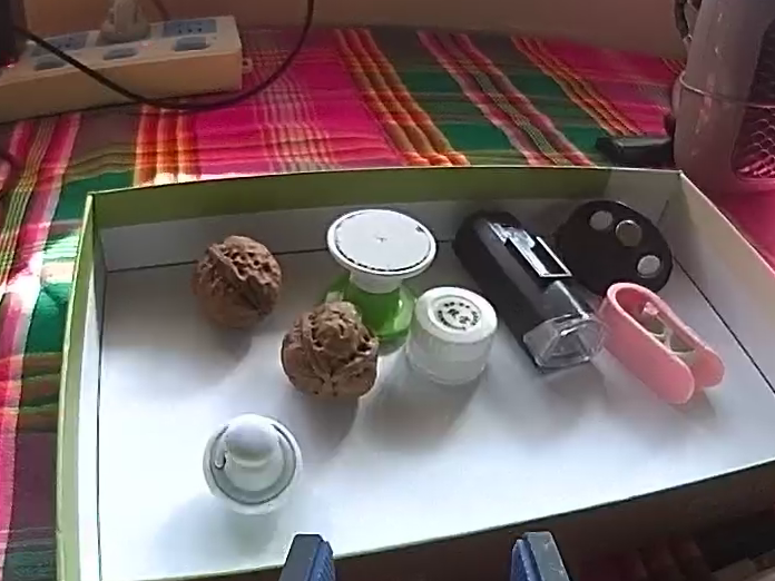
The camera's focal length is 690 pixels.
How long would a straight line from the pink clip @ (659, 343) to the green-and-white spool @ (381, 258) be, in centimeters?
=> 9.6 cm
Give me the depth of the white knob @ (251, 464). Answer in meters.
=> 0.170 m
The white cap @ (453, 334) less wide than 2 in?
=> Yep
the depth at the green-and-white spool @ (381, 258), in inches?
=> 8.1 in
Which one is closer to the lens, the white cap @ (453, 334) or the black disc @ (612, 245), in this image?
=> The white cap
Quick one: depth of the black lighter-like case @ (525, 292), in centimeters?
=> 22.7 cm
